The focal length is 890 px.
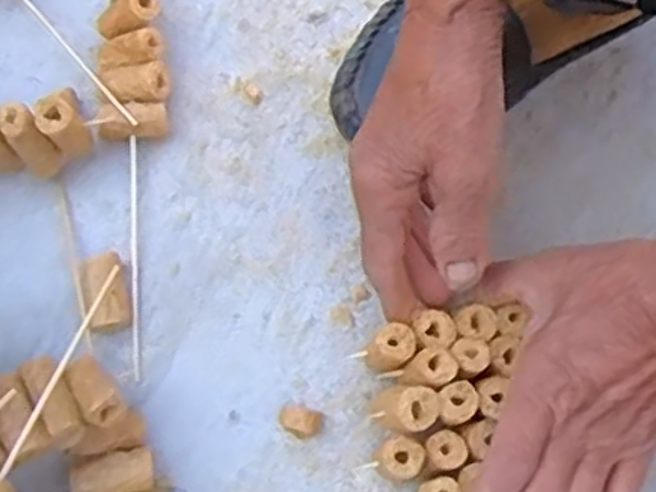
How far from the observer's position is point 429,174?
1.222 feet

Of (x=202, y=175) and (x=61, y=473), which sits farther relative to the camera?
(x=202, y=175)

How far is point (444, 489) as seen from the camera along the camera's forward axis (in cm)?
40.4

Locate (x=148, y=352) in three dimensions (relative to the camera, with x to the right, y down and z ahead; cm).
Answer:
(-9.1, 5.4, 44.5)

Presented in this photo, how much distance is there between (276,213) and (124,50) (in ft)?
0.390

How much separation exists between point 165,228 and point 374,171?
139 mm

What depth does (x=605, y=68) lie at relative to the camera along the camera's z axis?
1.676 feet

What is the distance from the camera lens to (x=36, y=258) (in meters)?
0.457

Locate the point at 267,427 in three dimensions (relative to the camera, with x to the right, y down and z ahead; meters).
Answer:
(-0.030, 0.090, 0.440)

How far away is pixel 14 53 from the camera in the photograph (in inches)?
19.26

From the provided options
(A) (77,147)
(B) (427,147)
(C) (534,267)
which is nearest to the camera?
(B) (427,147)

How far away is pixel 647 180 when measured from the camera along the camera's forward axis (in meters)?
0.496

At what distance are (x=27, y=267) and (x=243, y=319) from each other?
11.6 centimetres

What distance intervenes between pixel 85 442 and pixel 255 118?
19.7 cm

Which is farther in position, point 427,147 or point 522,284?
point 522,284

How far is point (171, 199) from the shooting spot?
18.56 inches

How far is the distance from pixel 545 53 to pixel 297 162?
0.139 meters

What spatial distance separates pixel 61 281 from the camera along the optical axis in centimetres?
45.7

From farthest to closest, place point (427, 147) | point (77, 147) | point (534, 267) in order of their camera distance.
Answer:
point (77, 147) > point (534, 267) > point (427, 147)

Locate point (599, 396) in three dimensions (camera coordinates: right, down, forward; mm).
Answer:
(114, 63, 379)

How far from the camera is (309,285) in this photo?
0.462 metres

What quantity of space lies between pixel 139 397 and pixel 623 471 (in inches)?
9.00

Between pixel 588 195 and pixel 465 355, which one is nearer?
pixel 465 355
